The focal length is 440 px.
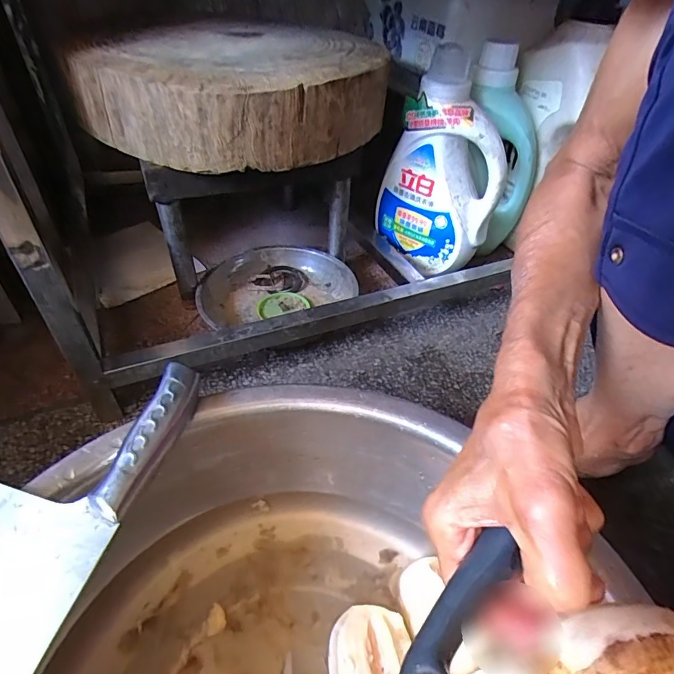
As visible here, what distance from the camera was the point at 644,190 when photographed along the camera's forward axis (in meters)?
0.214

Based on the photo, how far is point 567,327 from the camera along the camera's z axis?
0.831ft

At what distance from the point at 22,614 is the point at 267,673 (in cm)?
17.0

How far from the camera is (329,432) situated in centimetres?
37.5

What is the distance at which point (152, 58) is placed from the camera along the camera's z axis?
1.507ft

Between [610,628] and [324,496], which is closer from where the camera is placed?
[610,628]

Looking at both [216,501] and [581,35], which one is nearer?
[216,501]

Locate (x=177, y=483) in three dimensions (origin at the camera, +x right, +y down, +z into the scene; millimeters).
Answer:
(-128, 118, 355)

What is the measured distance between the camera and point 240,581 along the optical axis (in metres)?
0.358

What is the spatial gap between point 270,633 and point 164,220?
17.29 inches

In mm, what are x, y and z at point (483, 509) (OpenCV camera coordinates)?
(69, 81, 206)

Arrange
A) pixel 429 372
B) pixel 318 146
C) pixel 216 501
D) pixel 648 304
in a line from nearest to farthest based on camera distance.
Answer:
pixel 648 304
pixel 216 501
pixel 318 146
pixel 429 372

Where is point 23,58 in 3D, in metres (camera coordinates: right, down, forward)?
(-0.456, -0.407, 0.641)

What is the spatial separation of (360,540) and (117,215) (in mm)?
668

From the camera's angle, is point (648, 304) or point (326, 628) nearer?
point (648, 304)

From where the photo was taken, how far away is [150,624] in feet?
1.091

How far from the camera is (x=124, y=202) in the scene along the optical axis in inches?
30.72

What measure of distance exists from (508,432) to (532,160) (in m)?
0.606

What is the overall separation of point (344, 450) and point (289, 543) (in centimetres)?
9.4

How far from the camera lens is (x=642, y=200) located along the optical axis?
218 mm

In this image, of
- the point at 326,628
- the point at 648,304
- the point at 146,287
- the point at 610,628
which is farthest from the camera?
the point at 146,287

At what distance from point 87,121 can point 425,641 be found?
609 millimetres

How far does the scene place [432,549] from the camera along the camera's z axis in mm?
379
